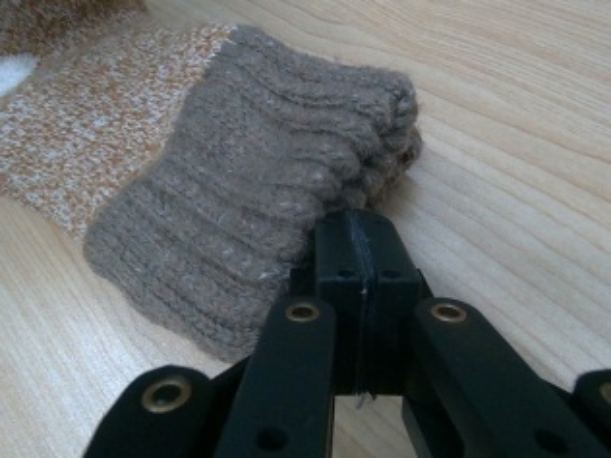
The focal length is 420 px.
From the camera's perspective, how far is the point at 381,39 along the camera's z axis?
175mm

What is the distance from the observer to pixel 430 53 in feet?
0.548

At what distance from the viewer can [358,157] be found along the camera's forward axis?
91mm

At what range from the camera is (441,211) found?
13.4 centimetres

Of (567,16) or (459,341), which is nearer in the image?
(459,341)

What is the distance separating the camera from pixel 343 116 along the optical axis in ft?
0.301

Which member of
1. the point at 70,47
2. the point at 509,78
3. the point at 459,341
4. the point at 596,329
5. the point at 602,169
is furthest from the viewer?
the point at 70,47

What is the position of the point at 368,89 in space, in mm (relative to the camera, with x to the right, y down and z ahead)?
(14, -31, 94)

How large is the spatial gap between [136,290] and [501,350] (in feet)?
0.242

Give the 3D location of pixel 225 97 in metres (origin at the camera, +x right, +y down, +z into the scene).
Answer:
(-0.021, -0.034, 0.109)

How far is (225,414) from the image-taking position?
0.062 meters

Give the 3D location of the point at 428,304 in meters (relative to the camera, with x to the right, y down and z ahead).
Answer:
(0.021, 0.013, 0.072)

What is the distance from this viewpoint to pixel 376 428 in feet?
0.356

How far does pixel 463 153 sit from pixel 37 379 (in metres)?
0.154

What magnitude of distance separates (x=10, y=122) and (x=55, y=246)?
2.33 inches

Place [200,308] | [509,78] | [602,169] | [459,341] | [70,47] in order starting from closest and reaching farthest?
[459,341] < [200,308] < [602,169] < [509,78] < [70,47]

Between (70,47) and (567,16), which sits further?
(70,47)

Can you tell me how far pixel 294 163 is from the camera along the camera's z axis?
9.1 centimetres

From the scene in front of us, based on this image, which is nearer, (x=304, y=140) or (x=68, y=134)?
(x=304, y=140)

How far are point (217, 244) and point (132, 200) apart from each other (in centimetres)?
3.1

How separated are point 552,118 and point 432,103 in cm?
4.1

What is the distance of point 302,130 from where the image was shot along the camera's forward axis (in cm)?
9.4
